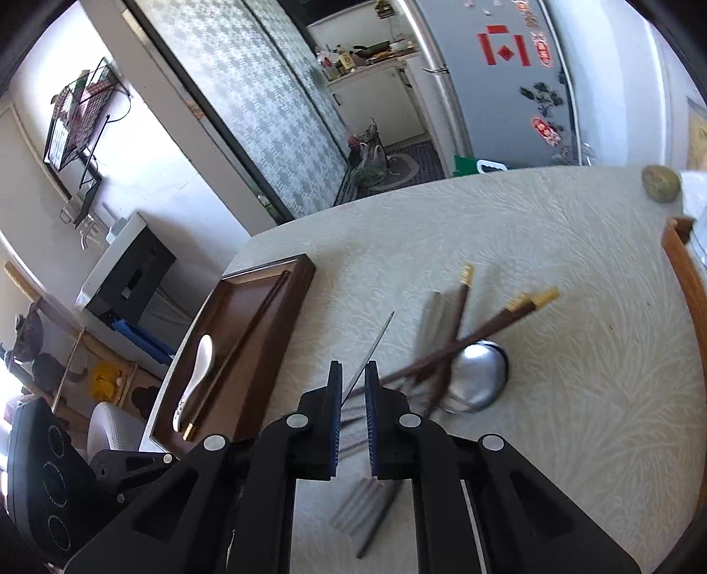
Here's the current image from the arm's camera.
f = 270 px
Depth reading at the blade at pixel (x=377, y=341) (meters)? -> 0.237 m or so.
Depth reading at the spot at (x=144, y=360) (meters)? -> 0.999 m or so.
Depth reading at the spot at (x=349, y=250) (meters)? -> 0.340 m or so.
